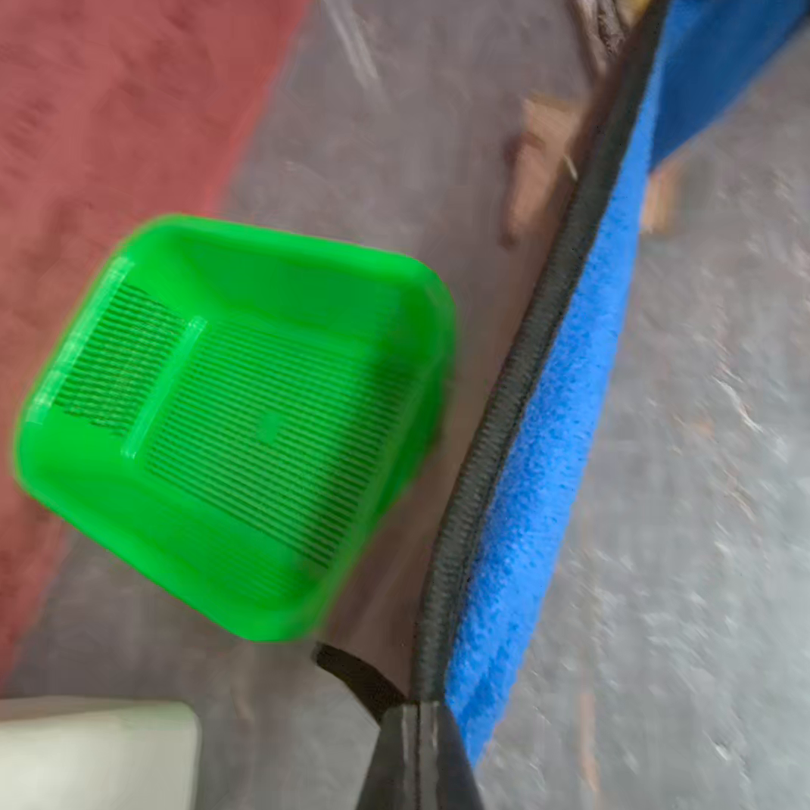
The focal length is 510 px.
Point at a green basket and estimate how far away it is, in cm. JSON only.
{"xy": [229, 422], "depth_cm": 50.0}
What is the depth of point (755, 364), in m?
0.353
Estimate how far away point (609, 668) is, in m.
0.324
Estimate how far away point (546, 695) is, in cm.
33.1
